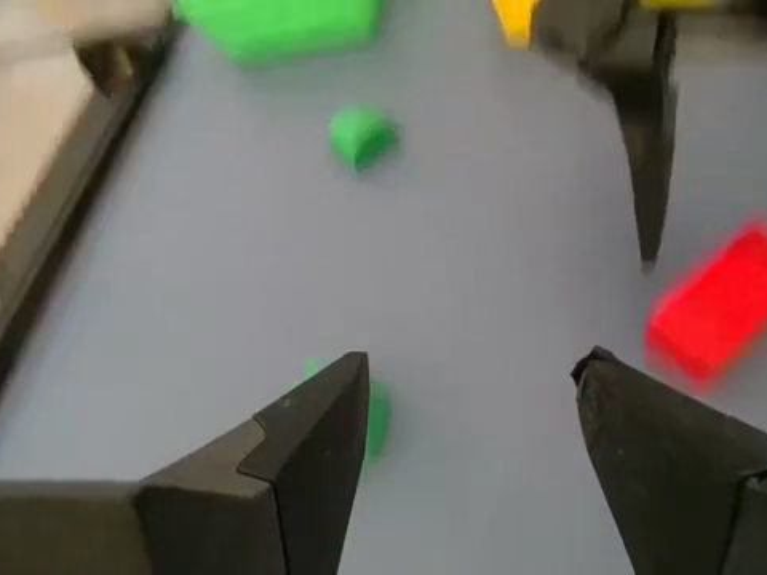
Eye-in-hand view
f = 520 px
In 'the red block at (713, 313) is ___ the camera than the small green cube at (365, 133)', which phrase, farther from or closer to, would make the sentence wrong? farther from
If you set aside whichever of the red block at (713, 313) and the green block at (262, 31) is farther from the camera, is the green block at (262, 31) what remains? no
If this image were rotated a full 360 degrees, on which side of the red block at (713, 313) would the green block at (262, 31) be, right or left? left
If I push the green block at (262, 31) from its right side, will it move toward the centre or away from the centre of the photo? away from the centre
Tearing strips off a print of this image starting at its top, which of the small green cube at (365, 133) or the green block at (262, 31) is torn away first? the green block
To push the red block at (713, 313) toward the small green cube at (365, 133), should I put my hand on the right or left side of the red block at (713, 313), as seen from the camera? right
